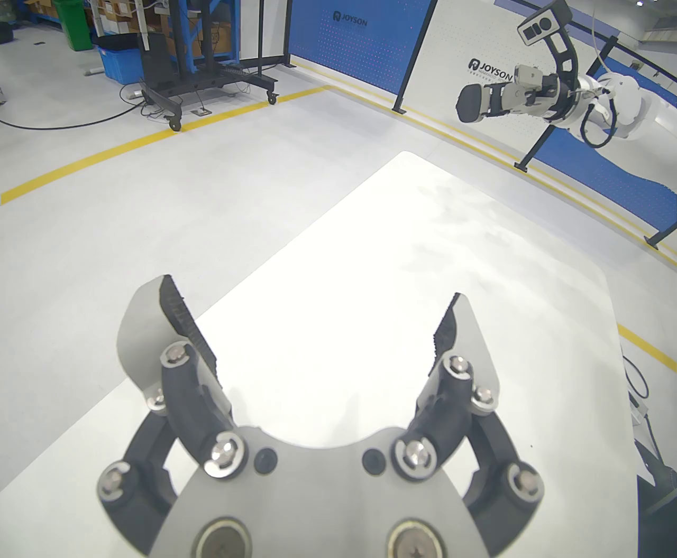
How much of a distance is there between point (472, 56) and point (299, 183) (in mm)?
2150

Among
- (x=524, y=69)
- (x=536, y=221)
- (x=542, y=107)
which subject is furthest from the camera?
(x=536, y=221)

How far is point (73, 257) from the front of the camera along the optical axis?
96.8 cm

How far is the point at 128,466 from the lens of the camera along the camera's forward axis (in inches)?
2.46

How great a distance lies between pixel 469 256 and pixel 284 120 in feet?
7.069

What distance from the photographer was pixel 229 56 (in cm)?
236.9

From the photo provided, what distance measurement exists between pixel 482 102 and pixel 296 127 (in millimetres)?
1976

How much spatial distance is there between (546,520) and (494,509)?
336 millimetres

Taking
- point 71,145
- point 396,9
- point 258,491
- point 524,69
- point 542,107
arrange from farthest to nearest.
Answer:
point 396,9 > point 71,145 > point 542,107 > point 524,69 > point 258,491

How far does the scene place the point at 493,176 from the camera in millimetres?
2276

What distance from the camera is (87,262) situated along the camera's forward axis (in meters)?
0.968

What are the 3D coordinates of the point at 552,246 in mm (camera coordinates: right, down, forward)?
(551, -89, 581)

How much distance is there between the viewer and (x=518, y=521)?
5.3cm

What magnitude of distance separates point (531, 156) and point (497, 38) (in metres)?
1.109

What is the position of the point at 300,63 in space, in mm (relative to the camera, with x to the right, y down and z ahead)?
(-284, -2737, 3017)

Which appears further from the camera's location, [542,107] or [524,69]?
[542,107]

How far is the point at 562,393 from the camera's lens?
341 mm

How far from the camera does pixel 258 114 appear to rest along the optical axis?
2054mm

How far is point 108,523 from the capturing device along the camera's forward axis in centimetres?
16.7

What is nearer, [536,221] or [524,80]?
[524,80]

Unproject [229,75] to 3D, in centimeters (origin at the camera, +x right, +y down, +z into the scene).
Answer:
(-78.3, -173.5, 202.3)

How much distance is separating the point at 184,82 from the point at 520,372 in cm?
252.6

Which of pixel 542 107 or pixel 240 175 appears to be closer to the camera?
pixel 542 107
